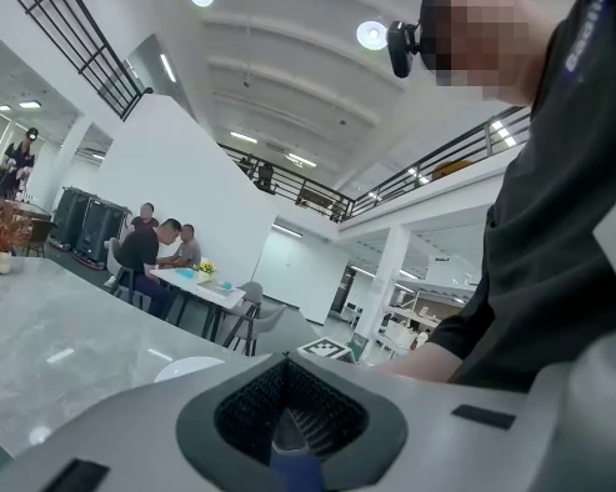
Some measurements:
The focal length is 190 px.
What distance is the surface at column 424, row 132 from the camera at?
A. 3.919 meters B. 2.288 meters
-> A
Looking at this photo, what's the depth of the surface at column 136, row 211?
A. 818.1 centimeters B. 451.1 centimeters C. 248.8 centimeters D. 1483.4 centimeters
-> C
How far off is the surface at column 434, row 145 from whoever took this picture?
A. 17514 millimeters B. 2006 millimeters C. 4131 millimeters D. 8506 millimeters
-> C
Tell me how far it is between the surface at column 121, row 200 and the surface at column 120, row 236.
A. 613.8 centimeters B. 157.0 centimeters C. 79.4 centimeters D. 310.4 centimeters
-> C
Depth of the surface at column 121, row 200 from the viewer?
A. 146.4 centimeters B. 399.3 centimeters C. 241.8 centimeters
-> C
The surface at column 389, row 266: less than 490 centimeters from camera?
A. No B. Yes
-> B
